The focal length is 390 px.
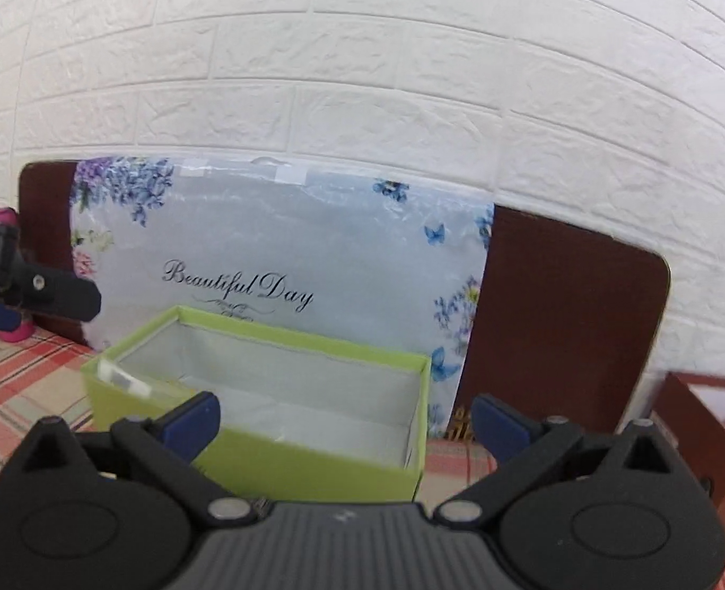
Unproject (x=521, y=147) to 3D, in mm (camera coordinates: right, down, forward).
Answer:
(150, -138, 331)

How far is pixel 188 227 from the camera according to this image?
375 millimetres

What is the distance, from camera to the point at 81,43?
0.348 metres

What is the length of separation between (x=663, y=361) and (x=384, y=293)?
1.142 feet

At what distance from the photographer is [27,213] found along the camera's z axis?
418mm

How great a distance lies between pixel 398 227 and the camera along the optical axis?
0.347 m

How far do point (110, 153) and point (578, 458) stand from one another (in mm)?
524

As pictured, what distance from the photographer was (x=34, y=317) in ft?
1.527

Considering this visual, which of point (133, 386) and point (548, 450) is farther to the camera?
point (133, 386)

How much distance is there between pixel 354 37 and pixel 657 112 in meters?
0.321

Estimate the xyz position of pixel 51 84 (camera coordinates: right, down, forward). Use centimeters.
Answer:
(-44.3, -30.7, 37.1)

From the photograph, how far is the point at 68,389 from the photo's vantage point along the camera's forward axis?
352 mm

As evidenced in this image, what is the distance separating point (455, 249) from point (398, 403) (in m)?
0.164

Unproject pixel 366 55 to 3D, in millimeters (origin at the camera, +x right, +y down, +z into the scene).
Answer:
(6, -227, 326)

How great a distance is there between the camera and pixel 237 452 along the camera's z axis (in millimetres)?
245

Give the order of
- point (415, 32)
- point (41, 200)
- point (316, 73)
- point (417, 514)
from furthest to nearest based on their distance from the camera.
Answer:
point (41, 200), point (316, 73), point (415, 32), point (417, 514)

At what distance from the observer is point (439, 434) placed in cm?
40.2

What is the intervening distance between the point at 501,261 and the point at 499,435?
25.9 centimetres

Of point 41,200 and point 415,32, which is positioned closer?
point 415,32

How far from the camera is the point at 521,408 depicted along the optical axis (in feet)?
1.246

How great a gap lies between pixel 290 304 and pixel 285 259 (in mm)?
45

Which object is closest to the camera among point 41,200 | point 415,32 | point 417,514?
point 417,514

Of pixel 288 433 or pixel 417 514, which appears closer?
pixel 417 514
